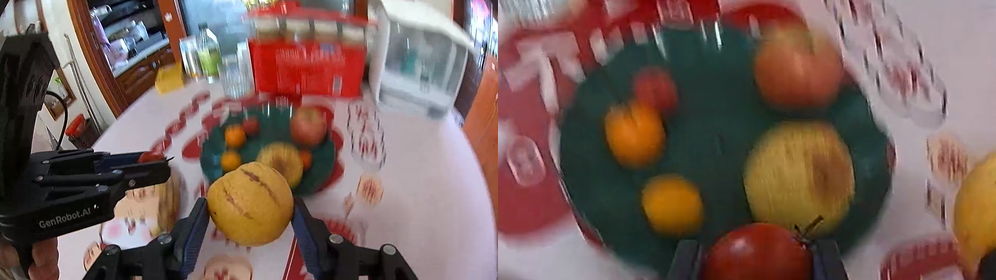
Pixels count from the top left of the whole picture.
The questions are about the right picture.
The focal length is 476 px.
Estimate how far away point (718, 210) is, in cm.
31.9
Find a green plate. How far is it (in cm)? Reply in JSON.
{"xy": [720, 153], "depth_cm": 34.8}
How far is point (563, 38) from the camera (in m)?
0.410
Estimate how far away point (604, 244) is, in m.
0.295
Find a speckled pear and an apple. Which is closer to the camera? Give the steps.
Speckled pear: pixel (800, 179), depth ≈ 27.9 cm
Apple: pixel (797, 69), depth ≈ 34.8 cm
Depths: 27.9 < 34.8
Closer: speckled pear
